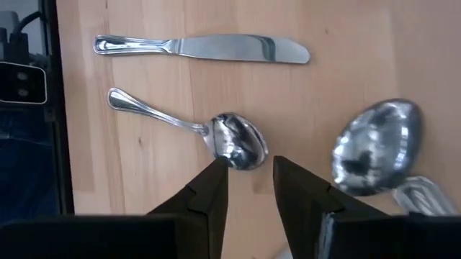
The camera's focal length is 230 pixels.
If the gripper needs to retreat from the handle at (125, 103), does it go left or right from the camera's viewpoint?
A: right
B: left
A
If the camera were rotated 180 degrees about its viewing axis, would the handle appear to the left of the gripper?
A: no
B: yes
A
